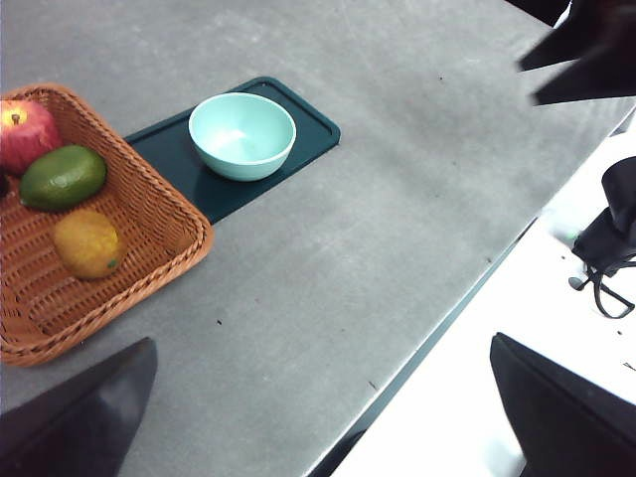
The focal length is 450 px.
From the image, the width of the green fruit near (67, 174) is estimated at 54mm.
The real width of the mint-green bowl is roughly 121mm.
